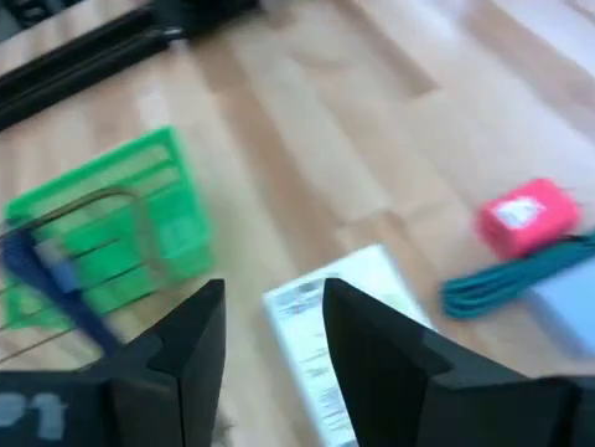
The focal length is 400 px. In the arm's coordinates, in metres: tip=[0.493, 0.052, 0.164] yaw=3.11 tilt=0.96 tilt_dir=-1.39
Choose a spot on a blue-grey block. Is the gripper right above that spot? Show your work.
Blue-grey block: pixel (581, 302)
Going straight down, the gripper lands at: (342, 404)
Offset right in the image ≈ 0.133 m
Offset up in the image ≈ 0.038 m
Image right, in the arm's axes = (cos(yaw), sin(yaw)) = (cos(3.11), sin(3.11)) = (-1.000, 0.032)
Image up, in the arm's axes = (-sin(yaw), cos(yaw)) = (-0.032, -1.000)
Move = offset right × image right + offset up × image up = 0.133 × (-1.000, 0.032) + 0.038 × (-0.032, -1.000) = (-0.134, -0.034) m
New position = tip + move = (0.493, 0.052) + (-0.134, -0.034) = (0.359, 0.018) m
Length of the move = √((-0.134)² + (-0.034)²) = 0.138 m
Lined up (within 0.02 m)? 0.138 ≥ 0.02, so no
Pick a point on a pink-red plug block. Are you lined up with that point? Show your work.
Pink-red plug block: pixel (532, 215)
Going straight down, the gripper lands at: (342, 404)
Offset right in the image ≈ 0.124 m
Offset up in the image ≈ 0.088 m
Image right, in the arm's axes = (cos(yaw), sin(yaw)) = (cos(3.11), sin(3.11)) = (-1.000, 0.032)
Image up, in the arm's axes = (-sin(yaw), cos(yaw)) = (-0.032, -1.000)
Move = offset right × image right + offset up × image up = 0.124 × (-1.000, 0.032) + 0.088 × (-0.032, -1.000) = (-0.127, -0.084) m
New position = tip + move = (0.493, 0.052) + (-0.127, -0.084) = (0.366, -0.032) m
Length of the move = √((-0.127)² + (-0.084)²) = 0.152 m
Lined up (within 0.02 m)? 0.152 ≥ 0.02, so no
